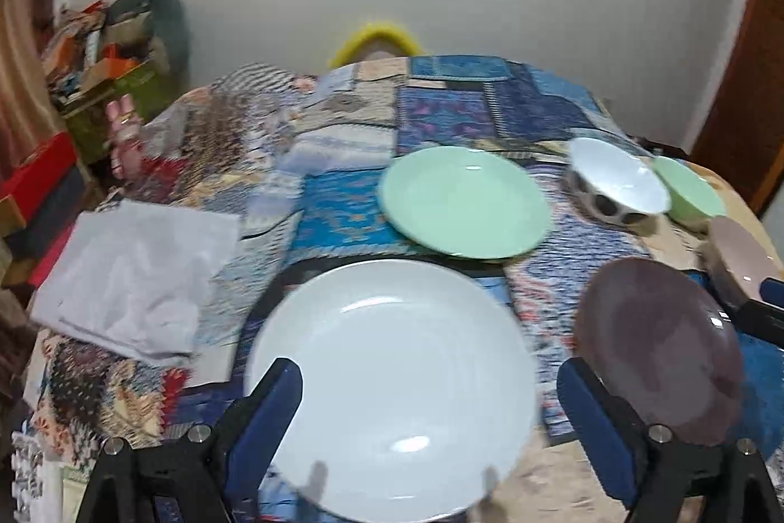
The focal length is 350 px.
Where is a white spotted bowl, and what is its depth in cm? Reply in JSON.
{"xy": [618, 186], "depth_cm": 40.5}
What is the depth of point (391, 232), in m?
0.325
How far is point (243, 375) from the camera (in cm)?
22.5
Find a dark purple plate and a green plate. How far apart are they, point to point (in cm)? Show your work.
Dark purple plate: at (660, 349), depth ≈ 24.8 cm
Green plate: at (467, 203), depth ≈ 36.6 cm
Difference in the image plane ≈ 21.5 cm
Depth difference = 36.6 - 24.8 = 11.8 cm
Total distance = √(difference in the image plane² + depth difference²) = √(21.5² + 11.8²) = 24.5 cm
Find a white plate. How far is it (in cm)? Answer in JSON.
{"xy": [397, 388], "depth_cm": 22.2}
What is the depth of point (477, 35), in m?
1.303
